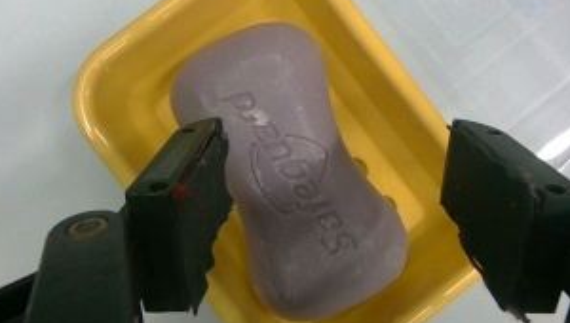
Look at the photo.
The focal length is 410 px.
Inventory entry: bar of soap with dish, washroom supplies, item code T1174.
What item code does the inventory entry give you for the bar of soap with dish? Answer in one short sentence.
The item code is T1174.
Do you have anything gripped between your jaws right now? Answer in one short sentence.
No, your jaws are open and not gripping anything.
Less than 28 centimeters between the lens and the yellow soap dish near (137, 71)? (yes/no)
yes
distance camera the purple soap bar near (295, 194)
roughly 12.1 centimeters
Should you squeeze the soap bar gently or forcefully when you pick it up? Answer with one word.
Gently
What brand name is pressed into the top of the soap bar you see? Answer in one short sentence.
The name pressed into the soap is Safeguard.
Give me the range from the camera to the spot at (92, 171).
roughly 16.4 centimeters
